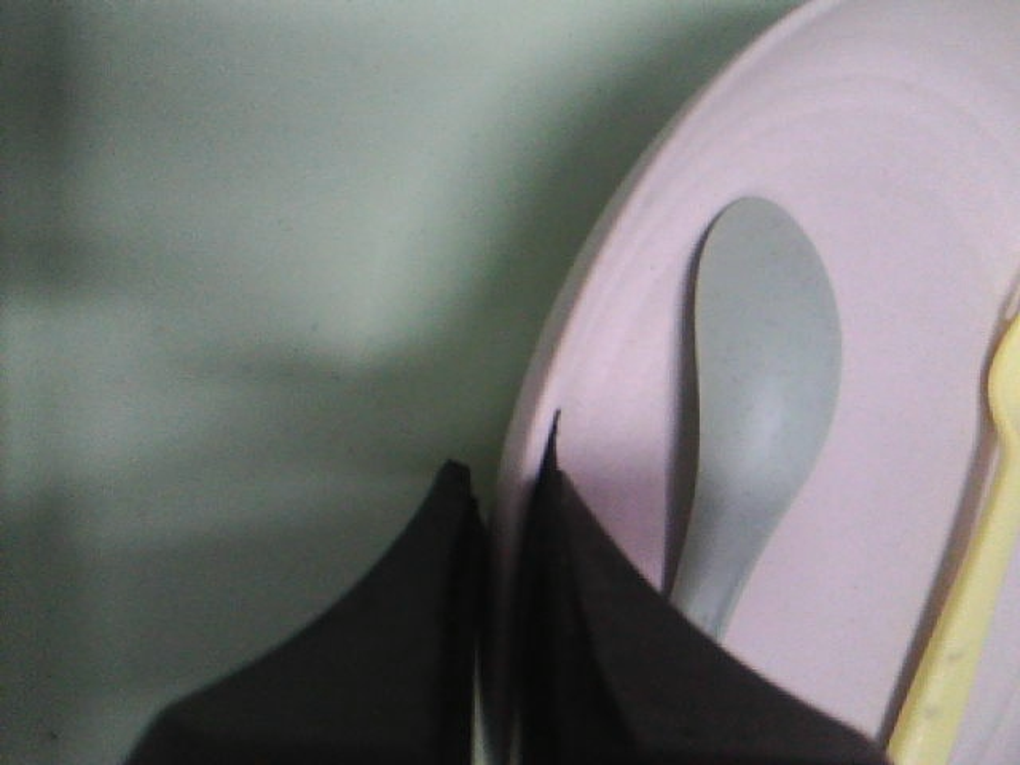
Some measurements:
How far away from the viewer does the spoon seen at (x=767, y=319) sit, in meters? 0.16
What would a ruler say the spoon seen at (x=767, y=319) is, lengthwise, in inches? 3
